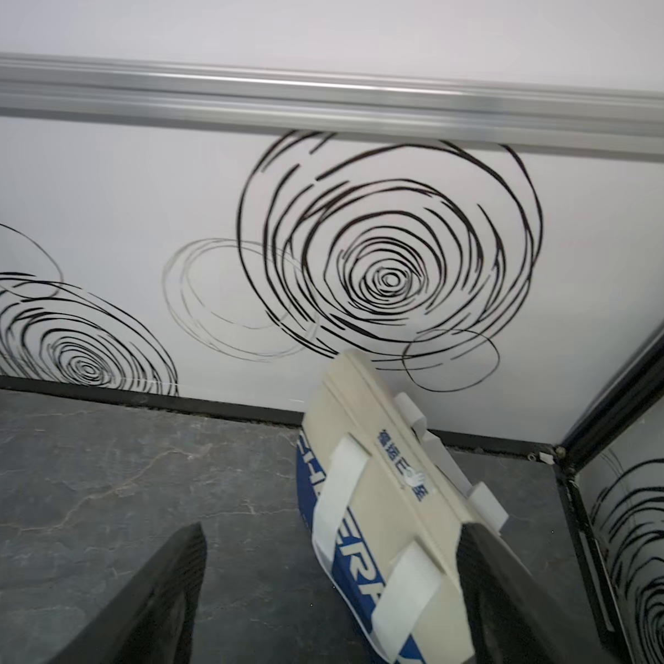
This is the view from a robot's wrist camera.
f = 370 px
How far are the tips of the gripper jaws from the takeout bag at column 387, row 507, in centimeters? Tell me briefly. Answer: Approximately 19.2 cm.
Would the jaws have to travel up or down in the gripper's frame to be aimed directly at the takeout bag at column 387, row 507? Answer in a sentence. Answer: The gripper should go down.
